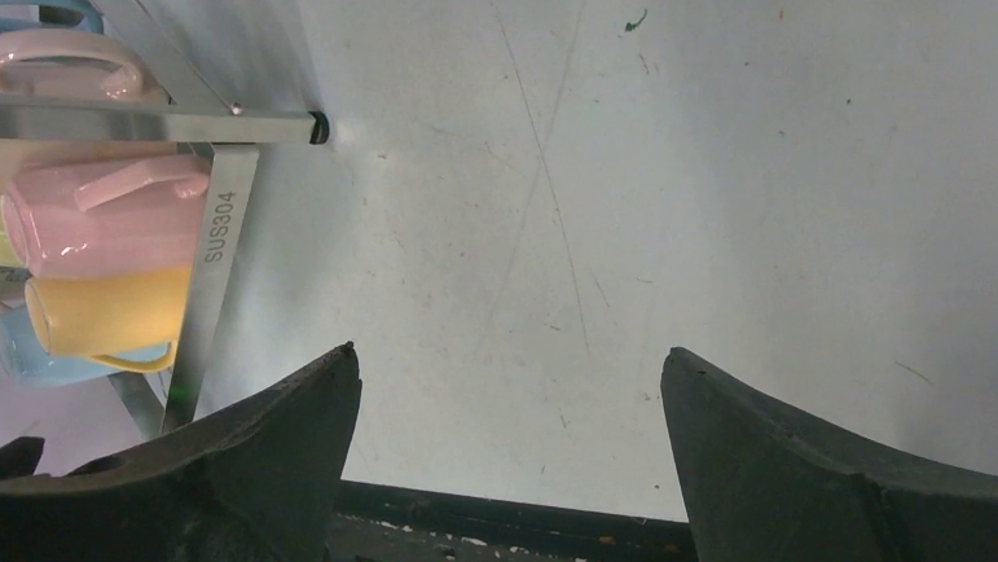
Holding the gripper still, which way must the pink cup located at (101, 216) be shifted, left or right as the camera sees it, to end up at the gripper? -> Right
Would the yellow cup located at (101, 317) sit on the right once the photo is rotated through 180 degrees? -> Yes
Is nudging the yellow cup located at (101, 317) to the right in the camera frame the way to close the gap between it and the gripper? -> Yes
